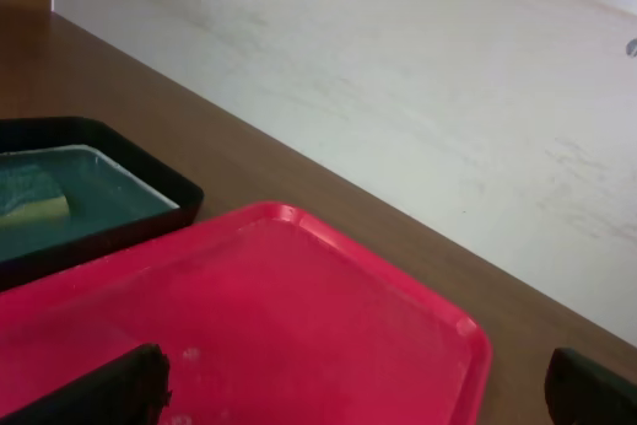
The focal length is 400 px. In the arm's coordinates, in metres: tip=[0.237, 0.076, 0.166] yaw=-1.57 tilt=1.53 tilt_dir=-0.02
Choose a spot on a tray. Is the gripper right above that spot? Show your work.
Tray: pixel (322, 351)
Spot straight below the gripper: below the picture
Gap right in the picture ≈ 0.038 m
Gap up in the picture ≈ 0.178 m
Picture right, in the arm's axes = (cos(yaw), sin(yaw)) = (cos(-1.57), sin(-1.57)) = (0.001, -1.000)
Picture up, in the arm's axes = (-sin(yaw), cos(yaw)) = (1.000, 0.001)
Move = gap right × picture right + gap up × picture up = 0.038 × (0.001, -1.000) + 0.178 × (1.000, 0.001) = (0.178, -0.038) m
New position = tip + move = (0.237, 0.076) + (0.178, -0.038) = (0.415, 0.038) m
Distance to move = √(0.178² + (-0.038)²) = 0.182 m
Lined up (within 0.02 m)? 0.182 ≥ 0.02, so no
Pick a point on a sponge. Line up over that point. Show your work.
Sponge: pixel (16, 197)
Spot straight below the gripper: below the picture
Gap right in the picture ≈ -0.236 m
Gap up in the picture ≈ 0.221 m
Picture right, in the arm's axes = (cos(yaw), sin(yaw)) = (cos(-1.57), sin(-1.57)) = (0.001, -1.000)
Picture up, in the arm's axes = (-sin(yaw), cos(yaw)) = (1.000, 0.001)
Move = gap right × picture right + gap up × picture up = -0.236 × (0.001, -1.000) + 0.221 × (1.000, 0.001) = (0.221, 0.236) m
New position = tip + move = (0.237, 0.076) + (0.221, 0.236) = (0.458, 0.312) m
Distance to move = √(0.221² + 0.236²) = 0.323 m
Lined up already (within 0.02 m)? 0.323 ≥ 0.02, so no
